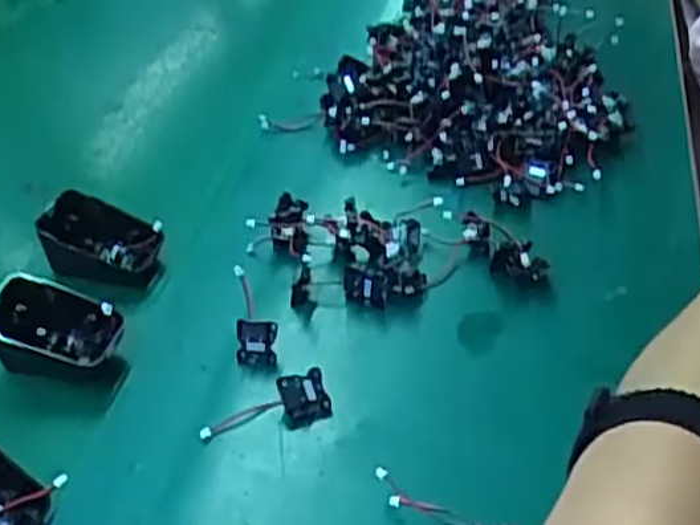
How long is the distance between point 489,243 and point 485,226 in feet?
0.035

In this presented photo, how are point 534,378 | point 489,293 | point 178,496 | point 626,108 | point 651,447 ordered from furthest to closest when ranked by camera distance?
point 626,108 > point 489,293 > point 534,378 > point 178,496 > point 651,447

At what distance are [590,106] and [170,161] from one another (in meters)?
0.372

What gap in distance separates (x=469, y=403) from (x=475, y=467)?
4.0 cm

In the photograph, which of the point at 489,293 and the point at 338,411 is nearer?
the point at 338,411

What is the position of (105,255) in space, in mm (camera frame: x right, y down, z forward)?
(-153, -5, 558)

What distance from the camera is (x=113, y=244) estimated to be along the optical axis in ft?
1.830

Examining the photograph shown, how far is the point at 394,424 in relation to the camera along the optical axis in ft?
1.441

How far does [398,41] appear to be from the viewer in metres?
0.764

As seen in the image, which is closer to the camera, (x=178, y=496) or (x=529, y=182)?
(x=178, y=496)

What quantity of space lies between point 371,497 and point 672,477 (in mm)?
155

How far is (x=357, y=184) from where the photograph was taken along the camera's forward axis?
63.3 cm

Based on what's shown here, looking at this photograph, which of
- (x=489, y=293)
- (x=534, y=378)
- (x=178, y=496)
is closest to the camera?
(x=178, y=496)

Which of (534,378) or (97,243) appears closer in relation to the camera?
(534,378)

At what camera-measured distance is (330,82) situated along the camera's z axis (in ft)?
2.287

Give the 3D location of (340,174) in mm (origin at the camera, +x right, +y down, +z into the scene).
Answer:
(-7, -65, 658)

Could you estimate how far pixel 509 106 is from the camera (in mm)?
606

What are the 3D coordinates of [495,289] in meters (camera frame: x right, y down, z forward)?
(0.083, 0.015, 0.508)

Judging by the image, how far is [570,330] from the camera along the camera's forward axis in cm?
47.7

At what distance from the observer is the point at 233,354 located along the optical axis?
1.551ft

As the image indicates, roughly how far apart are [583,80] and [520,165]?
9.9cm

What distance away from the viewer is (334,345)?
1.594ft

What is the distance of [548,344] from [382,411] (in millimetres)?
98
